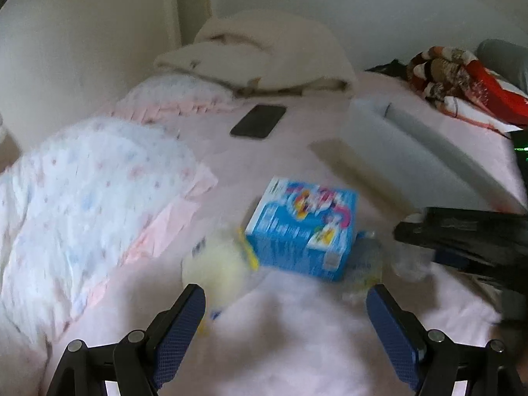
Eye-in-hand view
Estimate how far from the lens the black phone is.
A) 81.3 cm B) 49.1 cm C) 134.3 cm D) 222.1 cm
Answer:
B) 49.1 cm
Before I do anything, I need to know how wide the blue cartoon carton is.
A) 9.7 cm B) 20.5 cm
Answer:
A) 9.7 cm
Give the depth of the blue cartoon carton relative to the camera.
A) 51.5 cm B) 22.1 cm C) 33.7 cm
Answer:
B) 22.1 cm
Estimate the true distance between the black phone at (261,120) and the blue cartoon carton at (300,227).
A) 18.8 cm B) 9.9 cm C) 68.8 cm D) 36.0 cm
Answer:
D) 36.0 cm
